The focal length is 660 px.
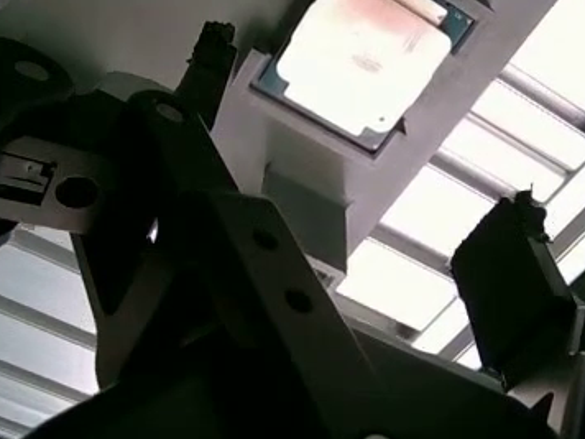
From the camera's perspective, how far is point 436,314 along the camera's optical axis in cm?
28.8

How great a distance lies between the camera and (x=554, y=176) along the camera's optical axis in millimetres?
244

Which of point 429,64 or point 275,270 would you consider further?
point 429,64

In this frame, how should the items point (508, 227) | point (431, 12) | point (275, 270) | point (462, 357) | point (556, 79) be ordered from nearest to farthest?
point (275, 270) → point (508, 227) → point (431, 12) → point (556, 79) → point (462, 357)

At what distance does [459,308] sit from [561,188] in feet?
0.229

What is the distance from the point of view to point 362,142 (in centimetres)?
21.9

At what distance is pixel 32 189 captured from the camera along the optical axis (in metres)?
0.099

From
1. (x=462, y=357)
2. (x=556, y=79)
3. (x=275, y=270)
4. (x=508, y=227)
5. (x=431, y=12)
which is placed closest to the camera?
(x=275, y=270)

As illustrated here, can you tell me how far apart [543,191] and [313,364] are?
0.666 ft

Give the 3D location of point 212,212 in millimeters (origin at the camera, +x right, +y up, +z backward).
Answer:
(-11, 1, -89)

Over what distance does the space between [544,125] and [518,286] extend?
0.396 feet

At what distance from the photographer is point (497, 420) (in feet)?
0.283

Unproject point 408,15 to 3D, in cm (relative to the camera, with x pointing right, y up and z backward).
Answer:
(3.4, 6.0, -18.9)

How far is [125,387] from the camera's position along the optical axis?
0.072m

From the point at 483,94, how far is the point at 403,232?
66 millimetres

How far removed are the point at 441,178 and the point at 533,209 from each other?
10.3cm

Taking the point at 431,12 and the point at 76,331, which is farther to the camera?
the point at 76,331

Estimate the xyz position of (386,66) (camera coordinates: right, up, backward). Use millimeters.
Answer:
(29, 47, -198)

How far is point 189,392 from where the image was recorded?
0.072 m

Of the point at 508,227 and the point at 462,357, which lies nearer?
the point at 508,227

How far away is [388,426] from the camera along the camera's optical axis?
0.068 metres

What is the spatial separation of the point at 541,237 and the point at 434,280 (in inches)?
5.48

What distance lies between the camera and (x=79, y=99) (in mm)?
108
